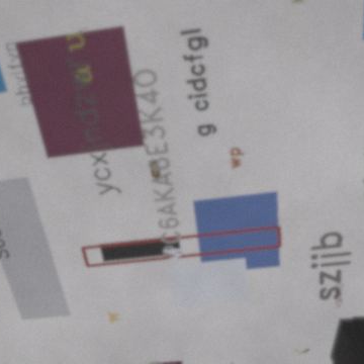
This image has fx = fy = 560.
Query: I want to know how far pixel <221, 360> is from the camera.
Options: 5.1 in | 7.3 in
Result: 7.3 in
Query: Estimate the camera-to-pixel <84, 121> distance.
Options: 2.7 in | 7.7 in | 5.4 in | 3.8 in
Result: 5.4 in
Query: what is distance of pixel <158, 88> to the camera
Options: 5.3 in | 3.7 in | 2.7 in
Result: 5.3 in
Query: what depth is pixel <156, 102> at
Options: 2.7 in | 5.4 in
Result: 5.4 in
